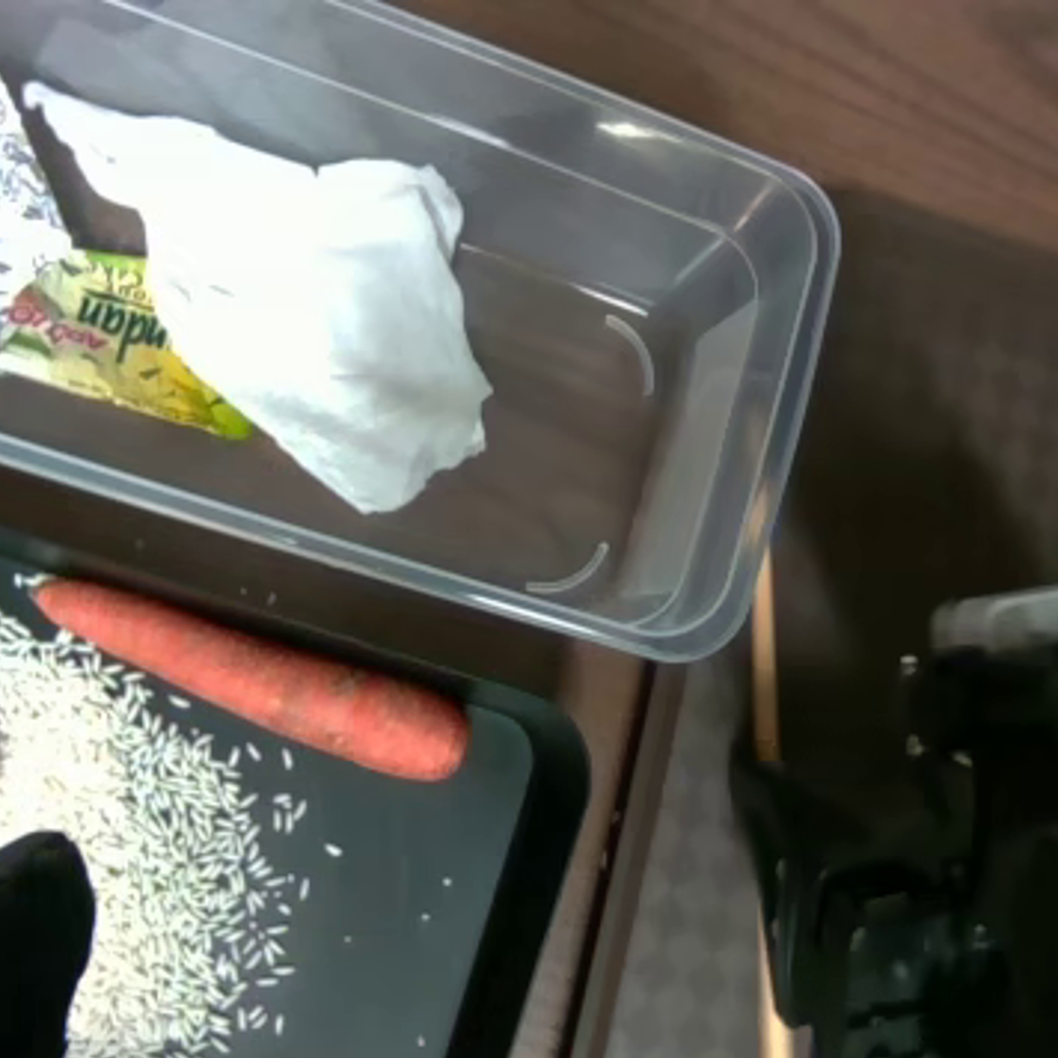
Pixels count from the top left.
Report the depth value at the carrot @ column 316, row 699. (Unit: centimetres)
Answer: about 28.3 cm
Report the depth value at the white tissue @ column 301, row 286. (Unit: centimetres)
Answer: about 29.1 cm
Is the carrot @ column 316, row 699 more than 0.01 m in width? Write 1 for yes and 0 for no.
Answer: 1
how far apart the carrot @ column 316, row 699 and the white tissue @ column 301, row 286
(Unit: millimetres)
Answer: about 124 mm
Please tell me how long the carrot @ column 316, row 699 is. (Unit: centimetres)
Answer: about 13.2 cm
